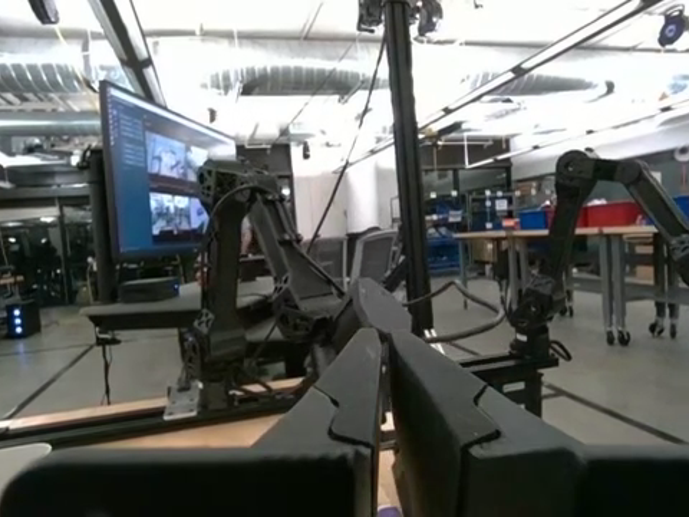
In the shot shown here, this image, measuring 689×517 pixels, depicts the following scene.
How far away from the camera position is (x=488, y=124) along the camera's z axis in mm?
5373

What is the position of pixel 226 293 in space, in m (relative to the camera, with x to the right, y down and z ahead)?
(-0.182, 0.054, 0.713)

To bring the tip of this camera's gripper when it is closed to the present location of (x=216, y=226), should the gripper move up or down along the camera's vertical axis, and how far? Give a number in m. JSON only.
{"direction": "up", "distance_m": 0.067}

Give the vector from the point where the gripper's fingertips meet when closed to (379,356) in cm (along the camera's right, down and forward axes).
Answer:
(-0.1, -0.1, -1.9)

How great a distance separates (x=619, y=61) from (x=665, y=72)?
19.50 inches

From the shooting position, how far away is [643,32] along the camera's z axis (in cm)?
447.3

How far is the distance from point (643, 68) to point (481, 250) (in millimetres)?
2445

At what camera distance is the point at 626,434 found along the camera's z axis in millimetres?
2246

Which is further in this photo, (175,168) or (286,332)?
(175,168)

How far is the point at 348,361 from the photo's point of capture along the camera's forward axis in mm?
87

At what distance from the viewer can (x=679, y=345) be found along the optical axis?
347.8cm

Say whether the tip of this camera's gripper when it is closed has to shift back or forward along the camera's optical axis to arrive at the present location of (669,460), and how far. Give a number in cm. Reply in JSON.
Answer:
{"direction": "back", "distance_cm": 7.4}

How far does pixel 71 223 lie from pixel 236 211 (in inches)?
228.81

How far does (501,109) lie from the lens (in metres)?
5.340

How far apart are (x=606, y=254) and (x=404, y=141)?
3444 mm

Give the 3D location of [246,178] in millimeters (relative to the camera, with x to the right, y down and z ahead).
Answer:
(-134, -108, 633)

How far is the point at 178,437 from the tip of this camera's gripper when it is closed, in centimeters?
67.6

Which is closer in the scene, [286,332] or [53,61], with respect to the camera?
[286,332]

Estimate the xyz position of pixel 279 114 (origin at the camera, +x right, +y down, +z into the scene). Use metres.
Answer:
(-0.699, -1.536, 4.962)

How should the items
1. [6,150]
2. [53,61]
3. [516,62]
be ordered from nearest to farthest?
[53,61] < [516,62] < [6,150]

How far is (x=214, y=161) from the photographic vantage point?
2.202 feet

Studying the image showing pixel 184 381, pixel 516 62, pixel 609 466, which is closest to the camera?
pixel 609 466

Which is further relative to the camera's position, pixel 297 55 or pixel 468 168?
pixel 468 168

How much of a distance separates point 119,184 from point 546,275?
3.168 feet

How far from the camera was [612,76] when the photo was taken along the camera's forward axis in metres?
4.756

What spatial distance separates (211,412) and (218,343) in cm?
11.5

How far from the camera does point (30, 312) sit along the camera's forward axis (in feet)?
17.953
